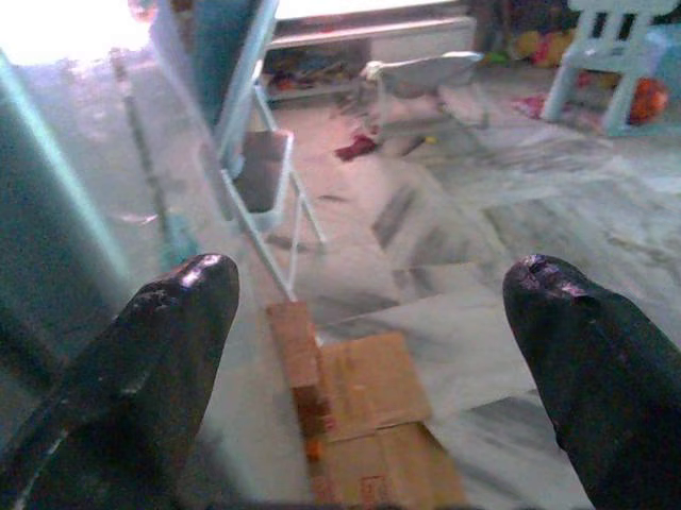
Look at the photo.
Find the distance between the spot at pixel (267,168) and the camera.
Approximately 0.917 m.

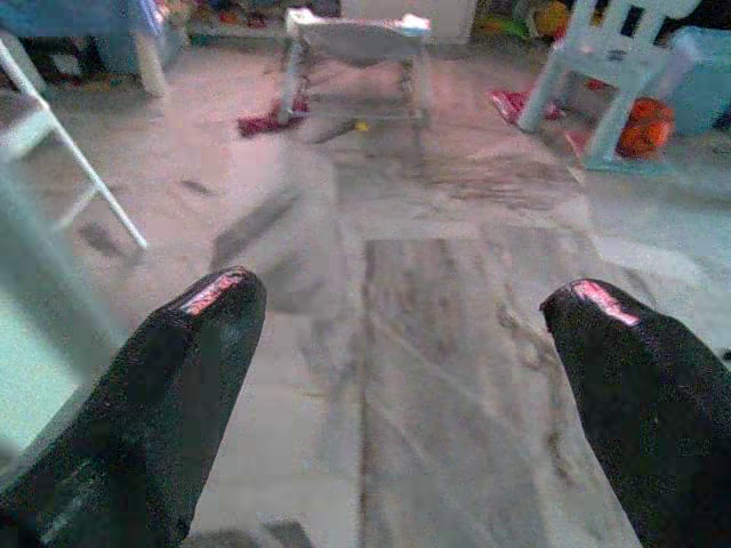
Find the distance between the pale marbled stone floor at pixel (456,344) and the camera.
Approximately 0.977 m.

